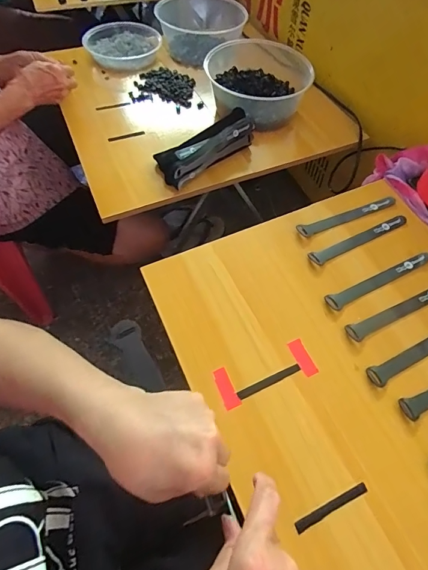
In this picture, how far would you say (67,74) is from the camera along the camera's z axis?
749 millimetres

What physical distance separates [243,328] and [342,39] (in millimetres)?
764

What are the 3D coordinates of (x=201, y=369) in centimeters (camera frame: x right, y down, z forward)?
(-1.1, 9.9, 47.5)

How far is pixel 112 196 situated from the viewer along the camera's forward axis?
1031 mm

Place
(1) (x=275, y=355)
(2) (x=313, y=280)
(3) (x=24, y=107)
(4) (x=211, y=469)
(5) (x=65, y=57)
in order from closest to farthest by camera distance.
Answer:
(4) (x=211, y=469) → (1) (x=275, y=355) → (2) (x=313, y=280) → (3) (x=24, y=107) → (5) (x=65, y=57)

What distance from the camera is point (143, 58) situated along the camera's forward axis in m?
0.918

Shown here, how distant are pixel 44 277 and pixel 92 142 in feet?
1.553

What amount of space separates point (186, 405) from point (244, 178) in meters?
0.502

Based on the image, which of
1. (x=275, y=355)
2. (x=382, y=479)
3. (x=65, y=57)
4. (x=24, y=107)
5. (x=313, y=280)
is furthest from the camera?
(x=65, y=57)

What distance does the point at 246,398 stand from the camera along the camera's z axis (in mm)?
459

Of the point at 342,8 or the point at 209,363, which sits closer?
the point at 209,363

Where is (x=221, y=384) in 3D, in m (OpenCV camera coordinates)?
(0.014, 0.116, 0.468)

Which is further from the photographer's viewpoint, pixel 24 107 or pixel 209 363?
pixel 24 107

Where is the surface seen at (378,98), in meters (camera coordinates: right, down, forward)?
(0.405, -0.459, 0.816)

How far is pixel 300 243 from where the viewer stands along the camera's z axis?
567mm

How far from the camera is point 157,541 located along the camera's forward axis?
0.471 meters

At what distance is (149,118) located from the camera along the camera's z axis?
88.2 cm

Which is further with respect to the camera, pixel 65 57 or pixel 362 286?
pixel 65 57

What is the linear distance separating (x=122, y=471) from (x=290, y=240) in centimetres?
38.0

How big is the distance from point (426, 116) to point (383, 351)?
61.7 centimetres

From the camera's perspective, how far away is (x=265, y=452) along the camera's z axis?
430mm

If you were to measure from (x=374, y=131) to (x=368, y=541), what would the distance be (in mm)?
850

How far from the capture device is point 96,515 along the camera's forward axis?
0.481 m
